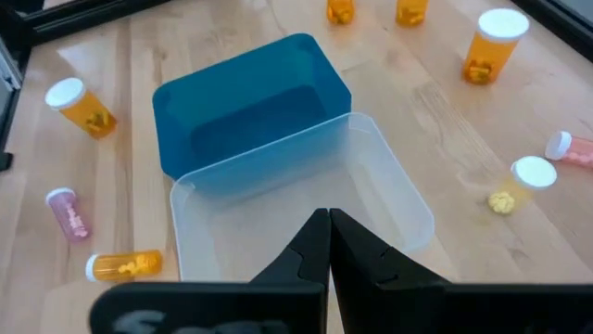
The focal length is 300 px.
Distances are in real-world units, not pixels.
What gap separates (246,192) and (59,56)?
1.505 feet

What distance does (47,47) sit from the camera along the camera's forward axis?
52.4 centimetres

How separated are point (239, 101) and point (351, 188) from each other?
6.94 inches

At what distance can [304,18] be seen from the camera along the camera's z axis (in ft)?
1.48

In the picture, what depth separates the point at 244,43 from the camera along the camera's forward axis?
44.4 cm

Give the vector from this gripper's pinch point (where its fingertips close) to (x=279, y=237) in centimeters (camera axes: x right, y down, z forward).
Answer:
(-2.8, 4.8, 17.8)

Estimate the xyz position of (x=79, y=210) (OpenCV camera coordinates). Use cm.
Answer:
(-24.9, 4.8, 33.9)

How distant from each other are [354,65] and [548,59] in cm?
22.0

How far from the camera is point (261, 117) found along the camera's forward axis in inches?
14.43

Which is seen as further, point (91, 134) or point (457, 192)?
point (91, 134)

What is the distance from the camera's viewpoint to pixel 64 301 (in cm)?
28.9

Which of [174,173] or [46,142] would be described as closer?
[174,173]

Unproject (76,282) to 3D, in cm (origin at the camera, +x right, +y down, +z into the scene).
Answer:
(-22.1, 11.4, 29.6)

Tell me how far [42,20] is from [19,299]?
495 millimetres

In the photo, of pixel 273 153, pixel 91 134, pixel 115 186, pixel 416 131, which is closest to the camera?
pixel 273 153

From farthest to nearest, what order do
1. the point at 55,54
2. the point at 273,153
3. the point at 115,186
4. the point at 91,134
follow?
the point at 55,54
the point at 91,134
the point at 115,186
the point at 273,153

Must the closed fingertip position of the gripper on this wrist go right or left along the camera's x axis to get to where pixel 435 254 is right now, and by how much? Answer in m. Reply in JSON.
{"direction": "right", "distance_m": 0.109}

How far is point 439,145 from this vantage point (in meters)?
0.31

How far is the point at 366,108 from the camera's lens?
349 mm

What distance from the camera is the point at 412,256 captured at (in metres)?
0.26

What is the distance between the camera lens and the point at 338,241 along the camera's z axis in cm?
8.3

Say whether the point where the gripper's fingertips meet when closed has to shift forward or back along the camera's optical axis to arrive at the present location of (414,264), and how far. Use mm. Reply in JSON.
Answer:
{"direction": "back", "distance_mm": 44}

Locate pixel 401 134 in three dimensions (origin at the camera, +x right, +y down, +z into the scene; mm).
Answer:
(113, -37, 324)

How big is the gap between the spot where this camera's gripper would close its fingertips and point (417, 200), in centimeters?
13.4

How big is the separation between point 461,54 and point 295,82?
20.9 cm

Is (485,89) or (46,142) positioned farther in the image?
(46,142)

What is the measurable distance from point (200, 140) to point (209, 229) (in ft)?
0.38
